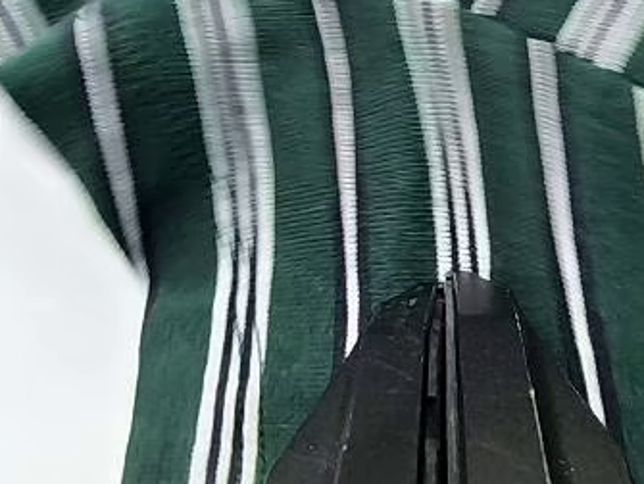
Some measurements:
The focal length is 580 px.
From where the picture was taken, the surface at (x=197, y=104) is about 10.9 centimeters away.
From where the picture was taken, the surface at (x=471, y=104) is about 10.3 centimeters away.
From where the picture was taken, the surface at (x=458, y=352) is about 6.8 centimeters away.
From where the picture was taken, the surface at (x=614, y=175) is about 9.5 centimeters away.
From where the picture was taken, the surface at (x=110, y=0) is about 11.3 centimeters away.
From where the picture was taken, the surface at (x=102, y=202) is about 11.0 centimeters away.
